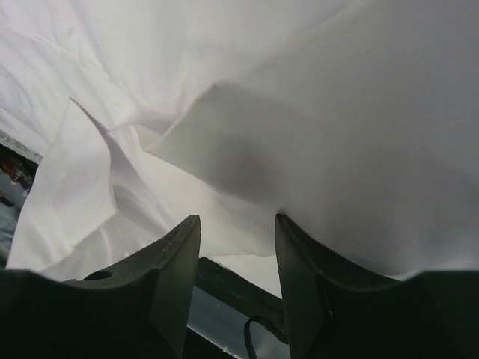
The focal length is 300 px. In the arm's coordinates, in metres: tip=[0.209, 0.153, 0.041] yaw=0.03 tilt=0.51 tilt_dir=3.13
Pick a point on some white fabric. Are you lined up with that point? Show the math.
White fabric: pixel (325, 112)
Spot straight below the gripper: (252, 198)
Offset right in the picture ≈ 0.027 m
Offset up in the picture ≈ 0.066 m
Picture right, in the arm's axes = (cos(yaw), sin(yaw)) = (cos(0.03), sin(0.03)) = (1.000, 0.030)
Picture up, in the arm's axes = (-sin(yaw), cos(yaw)) = (-0.030, 1.000)
Move = offset right × picture right + offset up × picture up = 0.027 × (1.000, 0.030) + 0.066 × (-0.030, 1.000) = (0.025, 0.067) m
Target = tip + move = (0.209, 0.153) + (0.025, 0.067) = (0.234, 0.220) m
Length of the move = √(0.025² + 0.067²) = 0.072 m
Lined up (within 0.02 m)? 0.072 ≥ 0.02, so no
